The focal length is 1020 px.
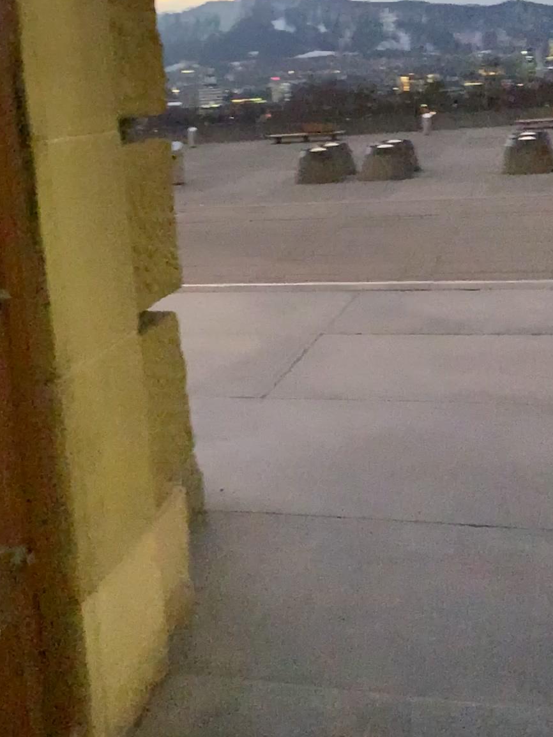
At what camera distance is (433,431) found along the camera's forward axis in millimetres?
4509

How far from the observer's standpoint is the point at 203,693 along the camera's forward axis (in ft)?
8.92

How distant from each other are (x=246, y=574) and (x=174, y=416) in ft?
2.22

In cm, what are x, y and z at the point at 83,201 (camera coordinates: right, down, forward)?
(-44, -38, 228)

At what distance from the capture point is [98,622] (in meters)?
2.39

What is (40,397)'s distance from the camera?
6.80 feet

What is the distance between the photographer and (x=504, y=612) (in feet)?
9.91

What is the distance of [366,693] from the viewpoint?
2.67m

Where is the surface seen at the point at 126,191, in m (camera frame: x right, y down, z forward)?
(-0.38, -0.44, 2.52)

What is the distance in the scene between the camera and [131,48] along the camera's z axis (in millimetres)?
2525

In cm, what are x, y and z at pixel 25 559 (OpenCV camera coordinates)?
(-49, 38, 204)

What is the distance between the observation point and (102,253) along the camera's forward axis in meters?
2.39

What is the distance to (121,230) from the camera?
250 centimetres

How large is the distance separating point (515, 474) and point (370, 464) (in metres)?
0.57
